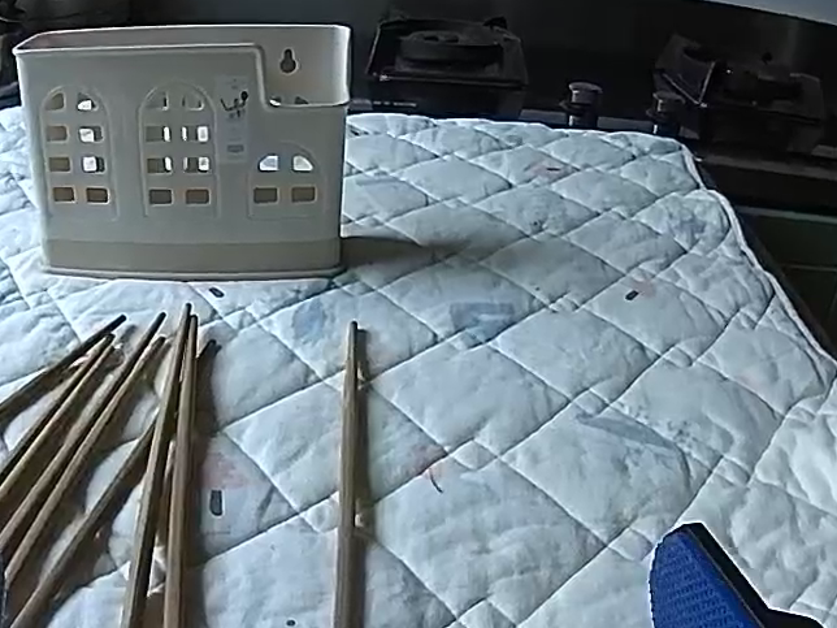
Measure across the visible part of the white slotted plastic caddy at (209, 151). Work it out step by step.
Real span ≈ 18.5 cm
Edges: (29, 151), (342, 151)
Apparent span = 342 - 29 = 313 px
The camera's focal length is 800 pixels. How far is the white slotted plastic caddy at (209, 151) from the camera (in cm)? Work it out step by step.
Distance from the camera = focal length × real span / apparent span = 800 × 18.5 / 313 = 47.3 cm
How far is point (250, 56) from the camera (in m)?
0.42
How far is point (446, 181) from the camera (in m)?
0.63
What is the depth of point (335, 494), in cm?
32.3
